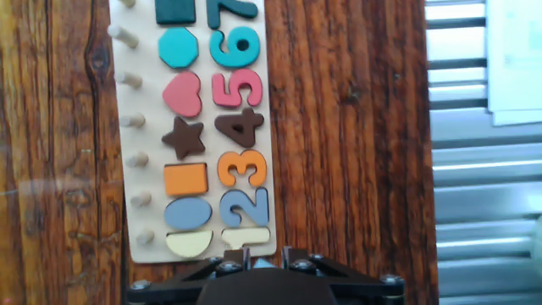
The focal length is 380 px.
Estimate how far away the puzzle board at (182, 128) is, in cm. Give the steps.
Actual size ≈ 14.2 cm
Edges: (120, 132), (269, 124)
Apparent size = √((269 − 120)² + (132 − 124)²) = 149 px
Depth = focal length × actual size / apparent size = 380 × 14.2 / 149 = 36.2 cm
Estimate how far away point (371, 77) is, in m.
0.374
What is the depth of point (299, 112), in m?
0.376
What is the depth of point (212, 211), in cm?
37.3
